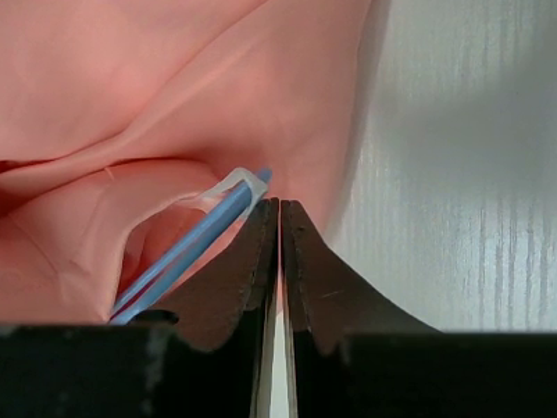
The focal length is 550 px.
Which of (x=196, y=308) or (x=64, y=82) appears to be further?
(x=64, y=82)

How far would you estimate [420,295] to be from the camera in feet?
0.675

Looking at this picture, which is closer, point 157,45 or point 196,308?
point 196,308

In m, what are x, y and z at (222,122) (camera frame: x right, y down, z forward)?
(-0.021, -0.031, 0.195)

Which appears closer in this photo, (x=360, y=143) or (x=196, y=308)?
(x=196, y=308)

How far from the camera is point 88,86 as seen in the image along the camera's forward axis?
197 millimetres

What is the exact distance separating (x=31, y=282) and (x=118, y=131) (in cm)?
6.6

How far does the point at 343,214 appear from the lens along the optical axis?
0.211 metres

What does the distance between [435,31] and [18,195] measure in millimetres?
169

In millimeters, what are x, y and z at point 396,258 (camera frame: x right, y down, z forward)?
(43, 19, 207)

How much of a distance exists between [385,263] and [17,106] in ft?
0.483

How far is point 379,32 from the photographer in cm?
18.9

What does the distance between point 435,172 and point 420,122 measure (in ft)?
0.060

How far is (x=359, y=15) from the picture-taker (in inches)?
7.25

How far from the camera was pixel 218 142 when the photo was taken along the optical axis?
0.198 m

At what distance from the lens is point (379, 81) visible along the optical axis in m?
0.194

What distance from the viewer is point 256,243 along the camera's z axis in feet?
0.373

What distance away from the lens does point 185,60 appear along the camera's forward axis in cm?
19.4

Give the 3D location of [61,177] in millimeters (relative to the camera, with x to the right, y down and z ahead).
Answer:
(-85, -12, 212)

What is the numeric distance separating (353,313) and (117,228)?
130 millimetres

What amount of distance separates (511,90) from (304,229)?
3.79 inches
